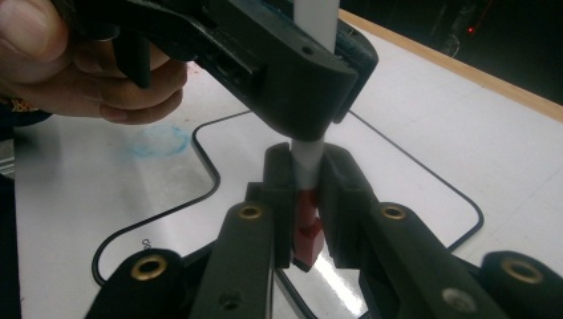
Operator: 40 cm — is the surface at column 64, row 185 closer than that to the camera?
Robot: yep
Operator: Estimate the camera's range to the surface at column 333, row 210. (Unit: centimeters)
Robot: 8.1 cm
Operator: How far back from the lens is the red cap located at column 307, row 230, in centimeters?
Robot: 9.5 cm
Operator: Camera-to-surface at column 550, row 227 range, in centimeters?
Robot: 21.6 cm
Operator: Judging from the image, how far is the surface at column 396, row 106 from the red cap located at column 307, row 230, in centimeters?
Robot: 27.2 cm
Operator: is the surface at column 396, row 106 nearer to camera compared to the surface at column 509, row 165
Robot: nope
Operator: What's the distance to the surface at column 529, row 134 from the camera position, in centimeters?
Robot: 30.4 cm
